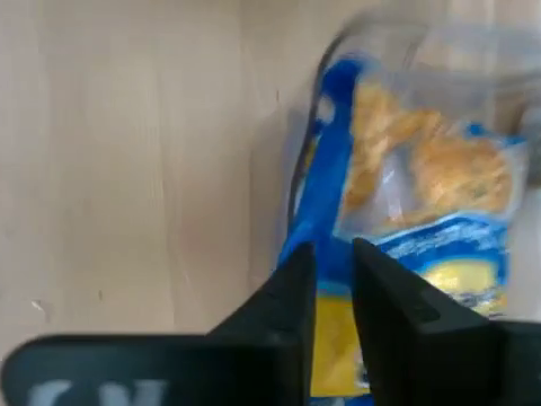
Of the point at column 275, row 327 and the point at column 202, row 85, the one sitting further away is the point at column 202, row 85.
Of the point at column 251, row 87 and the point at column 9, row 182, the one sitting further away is the point at column 251, row 87.
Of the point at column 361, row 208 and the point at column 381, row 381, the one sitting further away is the point at column 361, row 208.
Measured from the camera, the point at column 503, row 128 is 27.2 cm away.
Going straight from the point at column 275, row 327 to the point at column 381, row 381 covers 3.2 cm.
